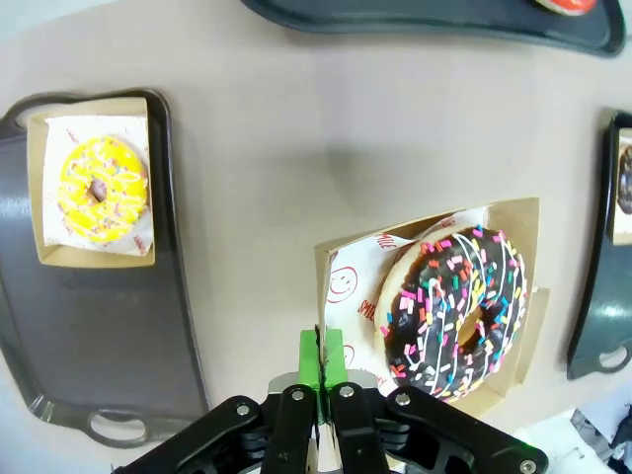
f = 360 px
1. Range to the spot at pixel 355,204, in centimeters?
approximately 33.2cm
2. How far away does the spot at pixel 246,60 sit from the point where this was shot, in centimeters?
approximately 28.7cm
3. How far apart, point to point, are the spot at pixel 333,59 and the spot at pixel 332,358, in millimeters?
approximately 268mm
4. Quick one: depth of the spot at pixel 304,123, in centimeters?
approximately 30.8cm
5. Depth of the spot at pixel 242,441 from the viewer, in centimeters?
approximately 9.1cm
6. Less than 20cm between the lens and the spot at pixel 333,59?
no
